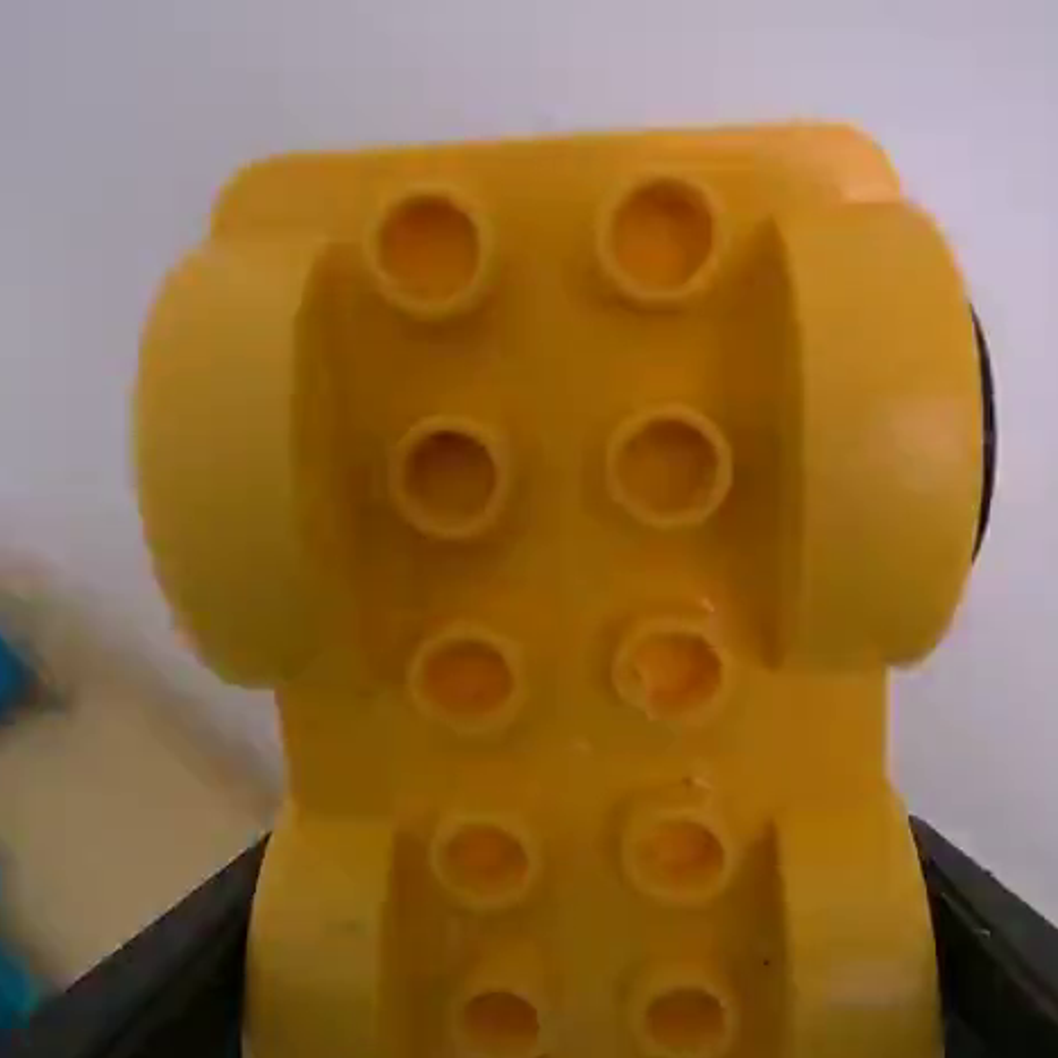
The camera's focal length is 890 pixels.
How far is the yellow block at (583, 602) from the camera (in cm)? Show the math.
True size ~ 5.7 cm
Endpoints: (171, 602), (957, 602)
Apparent size = 957 - 171 = 786 px
Depth = focal length * true size / apparent size = 890 * 5.7 / 786 = 6.5 cm
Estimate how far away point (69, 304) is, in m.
0.193
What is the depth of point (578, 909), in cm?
7.6
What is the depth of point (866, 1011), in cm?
6.5
